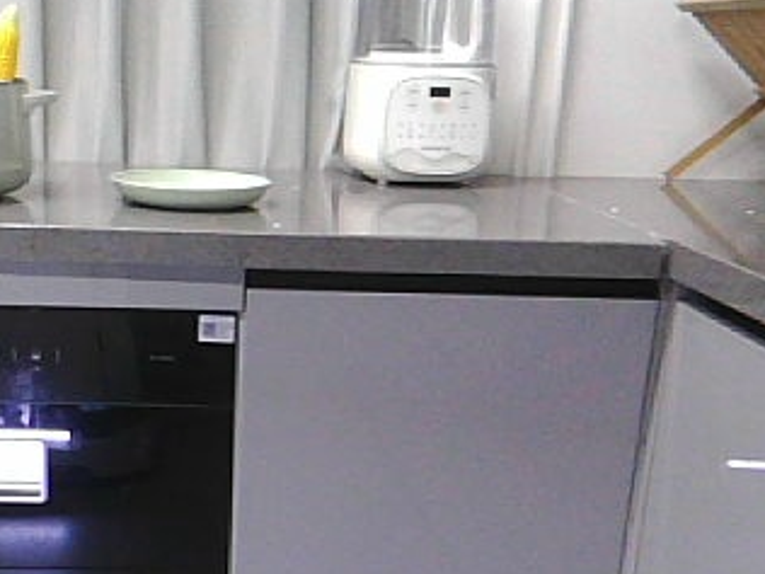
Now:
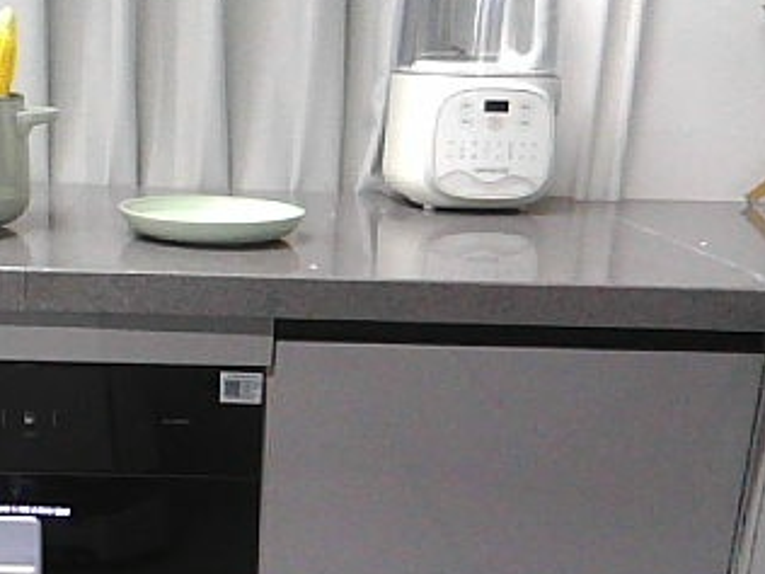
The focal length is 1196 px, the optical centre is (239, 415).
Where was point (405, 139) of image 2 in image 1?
[361, 121]
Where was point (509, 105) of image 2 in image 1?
[451, 91]
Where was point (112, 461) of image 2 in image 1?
[107, 392]
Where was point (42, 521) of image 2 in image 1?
[47, 445]
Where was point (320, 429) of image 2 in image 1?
[284, 364]
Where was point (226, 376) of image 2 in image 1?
[203, 319]
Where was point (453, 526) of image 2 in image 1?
[398, 447]
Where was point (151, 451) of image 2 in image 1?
[140, 383]
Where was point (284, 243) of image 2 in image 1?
[253, 209]
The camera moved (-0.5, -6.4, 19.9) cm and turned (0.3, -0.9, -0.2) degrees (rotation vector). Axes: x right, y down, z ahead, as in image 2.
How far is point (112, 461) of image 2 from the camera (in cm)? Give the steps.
In image 1: (107, 392)
Lens distortion: small
With the camera's turn undone = (107, 392) rotated by (-0.3, 0.9, 0.2) degrees = (126, 398)
Disparity in y = 398 − 461 = -63 px
Pixels from centre = 398 − 415 = -17 px
Depth = (focal length × move down − pixels from centre × move ahead) / disparity = (1196 × (-6.4) − (-17) × 19.9) / (-63) = (-7654.4 − (-338.3)) / (-63) = -7316.1 / (-63) = 116.1 cm
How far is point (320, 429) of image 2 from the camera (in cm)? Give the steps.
In image 1: (284, 364)
Lens distortion: small
With the camera's turn undone = (284, 364) rotated by (-0.3, 0.9, 0.2) degrees = (303, 370)
Disparity in y = 370 − 429 = -59 px
Pixels from centre = 370 − 415 = -45 px
Depth = (focal length × move down − pixels from centre × move ahead) / disparity = (1196 × (-6.4) − (-45) × 19.9) / (-59) = (-7654.4 − (-895.5)) / (-59) = -6758.9 / (-59) = 114.6 cm
